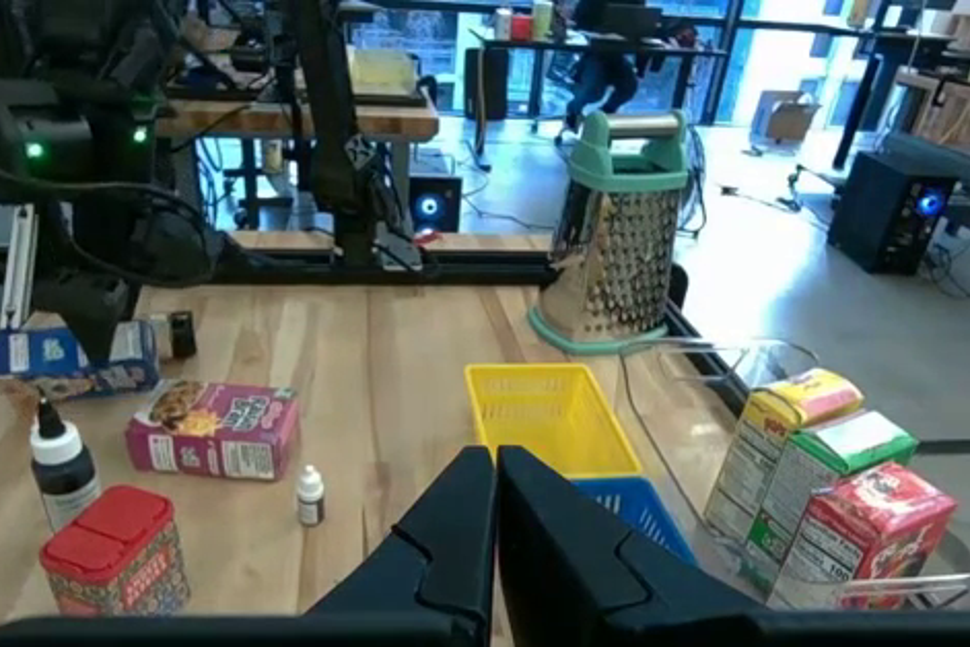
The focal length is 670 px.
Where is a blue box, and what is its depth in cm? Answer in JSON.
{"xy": [38, 357], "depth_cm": 54.6}
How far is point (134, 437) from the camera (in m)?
0.52
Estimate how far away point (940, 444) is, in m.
2.06
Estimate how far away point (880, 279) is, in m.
3.15
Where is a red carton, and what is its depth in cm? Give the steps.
Location: (110, 559)
Edge pixels: (42, 553), (179, 548)
Size in the image = sqrt((179 - 42)**2 + (553 - 548)**2) = 137 px
Actual size ~ 7.4 cm
Depth = focal length * actual size / size in the image = 670 * 7.4 / 137 = 36.2 cm
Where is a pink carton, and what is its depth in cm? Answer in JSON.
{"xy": [215, 429], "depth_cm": 51.6}
